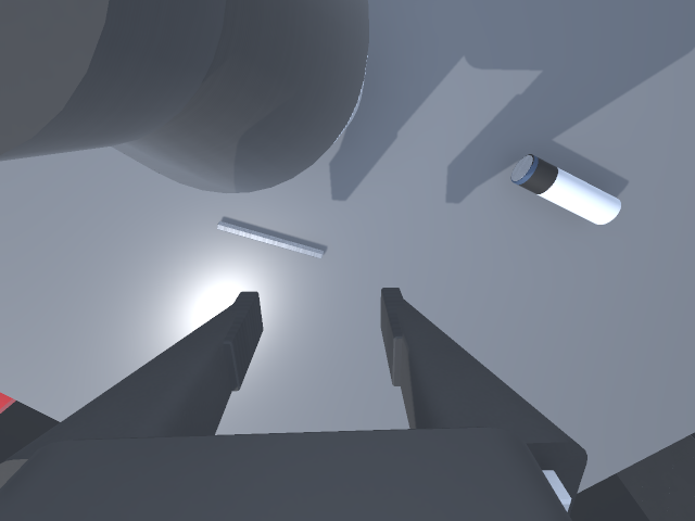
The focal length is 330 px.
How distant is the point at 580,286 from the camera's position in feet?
0.61

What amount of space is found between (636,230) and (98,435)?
0.23 metres

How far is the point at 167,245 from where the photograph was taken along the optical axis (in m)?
0.18

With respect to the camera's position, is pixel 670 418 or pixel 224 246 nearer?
pixel 224 246

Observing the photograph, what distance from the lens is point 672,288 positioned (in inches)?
7.33

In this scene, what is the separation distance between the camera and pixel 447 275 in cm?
18.7

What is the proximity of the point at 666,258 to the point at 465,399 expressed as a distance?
18.7 cm

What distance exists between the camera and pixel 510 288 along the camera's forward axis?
0.19 metres

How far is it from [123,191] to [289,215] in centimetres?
8.7

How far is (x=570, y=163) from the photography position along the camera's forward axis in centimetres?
16.1

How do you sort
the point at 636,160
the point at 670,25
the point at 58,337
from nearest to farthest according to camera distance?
the point at 670,25, the point at 636,160, the point at 58,337

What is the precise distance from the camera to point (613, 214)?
0.16 m

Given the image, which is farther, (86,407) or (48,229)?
(48,229)

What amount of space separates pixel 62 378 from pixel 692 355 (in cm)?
40.9

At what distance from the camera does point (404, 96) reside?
0.15m

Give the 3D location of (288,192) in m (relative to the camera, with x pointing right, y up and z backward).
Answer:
(-0.030, 0.035, -0.171)

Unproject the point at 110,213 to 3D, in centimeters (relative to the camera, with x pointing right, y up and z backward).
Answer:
(-12.8, 2.5, -17.9)
